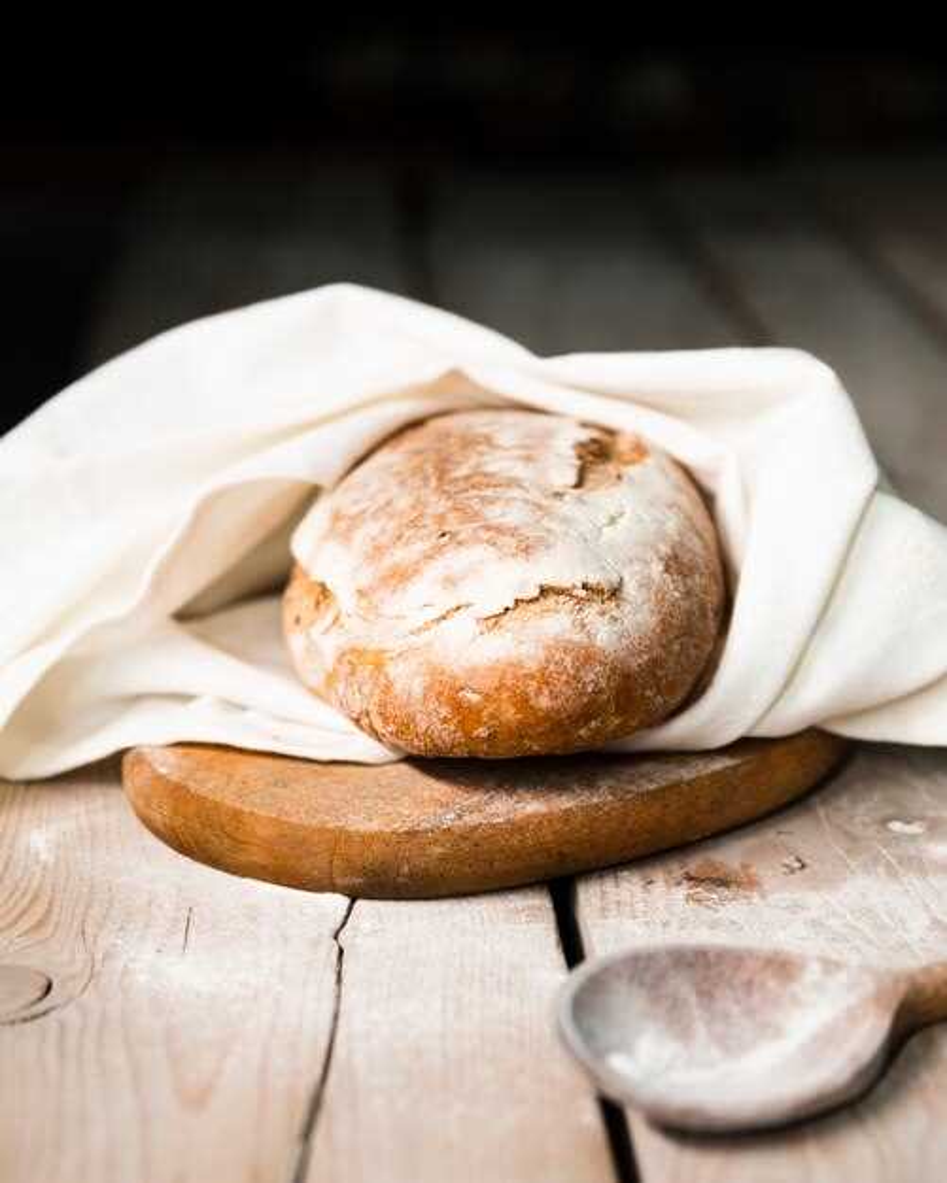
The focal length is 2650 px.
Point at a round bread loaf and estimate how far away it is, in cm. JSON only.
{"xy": [507, 588], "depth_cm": 117.9}
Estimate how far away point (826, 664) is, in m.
1.242
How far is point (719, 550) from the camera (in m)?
1.297
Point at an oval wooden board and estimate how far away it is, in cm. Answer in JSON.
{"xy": [452, 811], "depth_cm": 117.7}
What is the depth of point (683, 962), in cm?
103.0
